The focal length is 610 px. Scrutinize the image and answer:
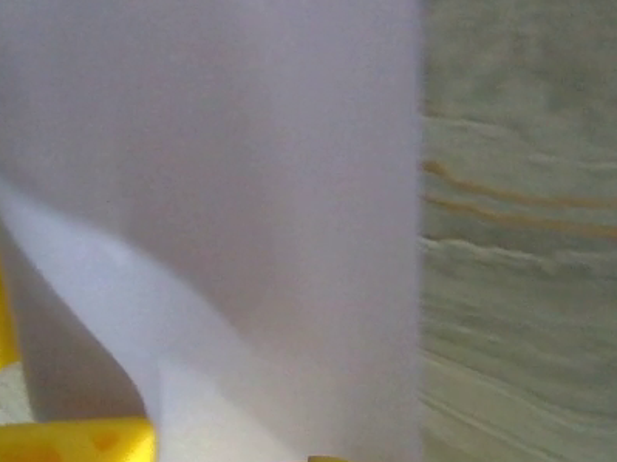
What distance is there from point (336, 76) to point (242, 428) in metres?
0.067

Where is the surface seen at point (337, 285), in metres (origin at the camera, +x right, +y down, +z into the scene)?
(0.004, 0.008, 0.089)

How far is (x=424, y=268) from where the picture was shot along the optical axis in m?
0.079

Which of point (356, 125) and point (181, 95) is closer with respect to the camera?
point (356, 125)

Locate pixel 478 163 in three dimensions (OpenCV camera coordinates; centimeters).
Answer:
(2.0, -0.8, 7.1)

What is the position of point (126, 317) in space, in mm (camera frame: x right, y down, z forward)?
(-39, 19, 127)

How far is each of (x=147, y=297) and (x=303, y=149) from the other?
5.3cm

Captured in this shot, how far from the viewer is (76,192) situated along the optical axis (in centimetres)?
13.1

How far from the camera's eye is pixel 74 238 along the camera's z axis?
135 millimetres

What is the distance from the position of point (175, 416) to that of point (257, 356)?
0.030 meters

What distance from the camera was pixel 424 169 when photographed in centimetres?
7.6

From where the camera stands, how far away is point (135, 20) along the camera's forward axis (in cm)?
10.6

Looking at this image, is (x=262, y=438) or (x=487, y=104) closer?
(x=487, y=104)

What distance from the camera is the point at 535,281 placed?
7.0 centimetres

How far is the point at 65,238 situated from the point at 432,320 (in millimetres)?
93

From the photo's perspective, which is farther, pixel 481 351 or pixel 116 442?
pixel 116 442

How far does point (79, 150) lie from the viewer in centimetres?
12.7

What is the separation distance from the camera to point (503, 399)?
0.248 ft

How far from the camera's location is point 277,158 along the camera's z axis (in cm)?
9.2

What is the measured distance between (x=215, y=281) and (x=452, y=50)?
0.059 meters

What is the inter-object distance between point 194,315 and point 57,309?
49mm
